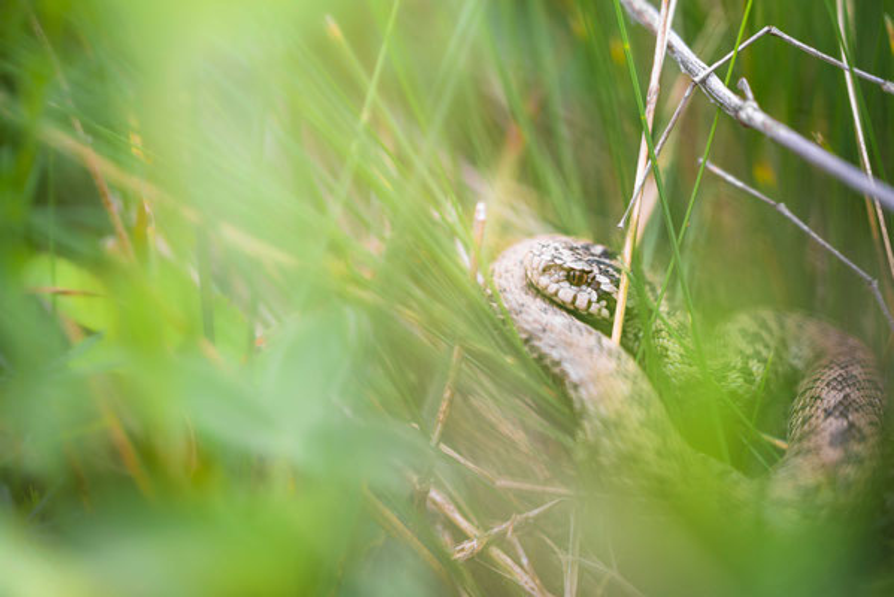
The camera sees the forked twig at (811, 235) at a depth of 6.8 inches.
